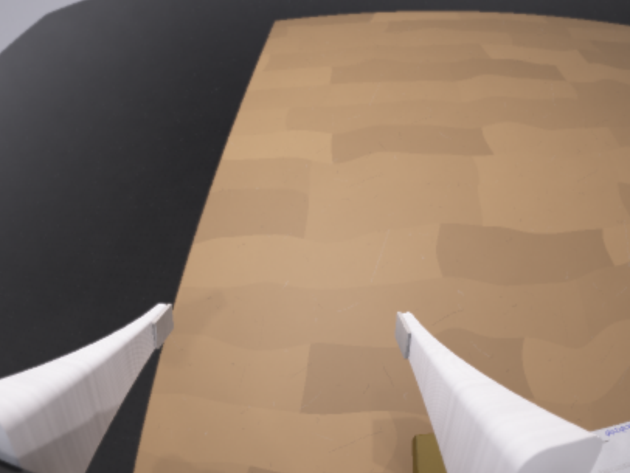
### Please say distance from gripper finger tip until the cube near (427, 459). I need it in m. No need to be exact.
0.14 m

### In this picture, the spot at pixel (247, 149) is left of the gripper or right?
Left

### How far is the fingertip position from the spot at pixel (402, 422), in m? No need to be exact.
0.15 m

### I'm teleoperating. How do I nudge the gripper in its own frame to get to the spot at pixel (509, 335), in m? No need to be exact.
Right: 0.16 m, down: 0.07 m and forward: 0.10 m

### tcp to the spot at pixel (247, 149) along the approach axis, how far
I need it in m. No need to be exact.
0.30 m

